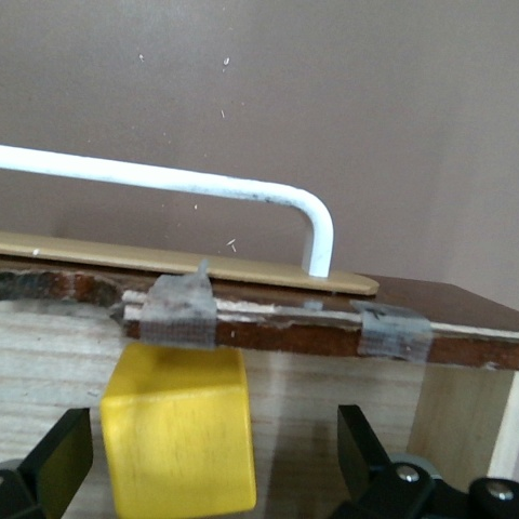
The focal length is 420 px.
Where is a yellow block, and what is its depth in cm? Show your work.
Location: (173, 404)
Endpoints: (104, 435), (250, 423)
Apparent size = √((250 − 104)² + (435 − 423)²) = 146 px
Physical size ≈ 4.7 cm
Distance from the camera = focal length × physical size ÷ apparent size = 420 × 4.7 ÷ 146 = 13.5 cm
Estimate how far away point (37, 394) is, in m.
0.179
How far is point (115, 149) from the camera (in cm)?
27.6
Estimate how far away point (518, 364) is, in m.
0.121
